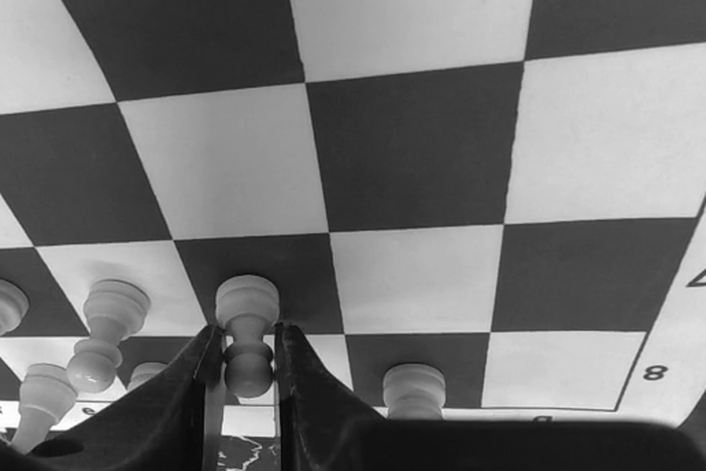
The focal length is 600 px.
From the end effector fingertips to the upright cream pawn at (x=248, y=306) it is 1.1 centimeters.
